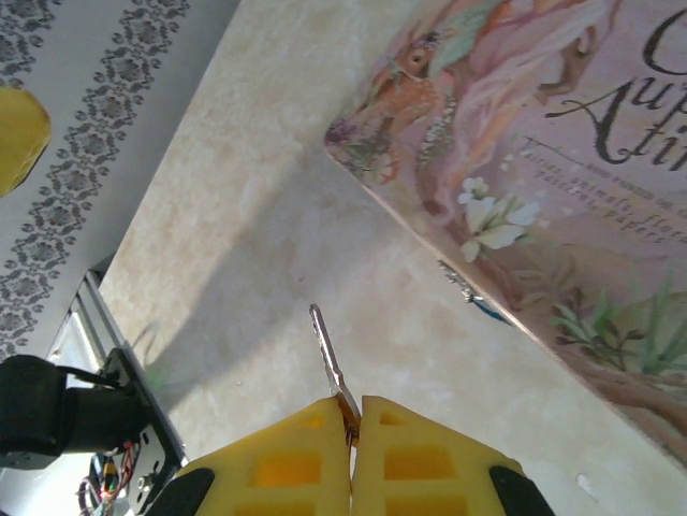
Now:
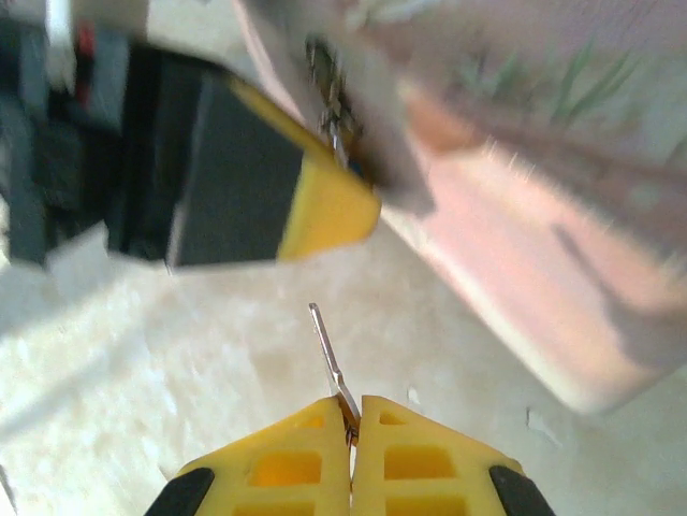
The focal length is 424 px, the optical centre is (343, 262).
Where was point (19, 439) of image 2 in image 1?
hidden
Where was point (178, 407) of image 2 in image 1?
hidden
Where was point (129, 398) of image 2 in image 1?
hidden
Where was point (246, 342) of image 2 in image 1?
hidden
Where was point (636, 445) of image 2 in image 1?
out of view
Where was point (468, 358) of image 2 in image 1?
[644, 449]
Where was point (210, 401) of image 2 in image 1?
hidden
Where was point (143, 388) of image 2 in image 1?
hidden
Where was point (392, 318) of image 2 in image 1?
[550, 397]
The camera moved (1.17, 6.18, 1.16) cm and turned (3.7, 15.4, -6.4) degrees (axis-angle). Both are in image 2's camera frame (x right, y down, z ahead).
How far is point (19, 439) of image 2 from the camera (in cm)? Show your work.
In image 1: hidden, so can't triangulate
Depth ≈ 27.9 cm
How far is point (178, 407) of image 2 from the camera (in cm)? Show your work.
In image 1: hidden, so can't triangulate
Depth ≈ 24.1 cm
